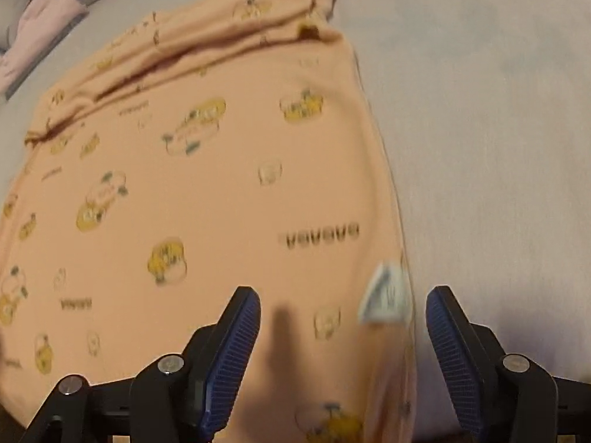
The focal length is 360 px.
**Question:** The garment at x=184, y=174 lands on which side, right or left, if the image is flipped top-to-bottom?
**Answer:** Left

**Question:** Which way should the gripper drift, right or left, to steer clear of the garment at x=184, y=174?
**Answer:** Right

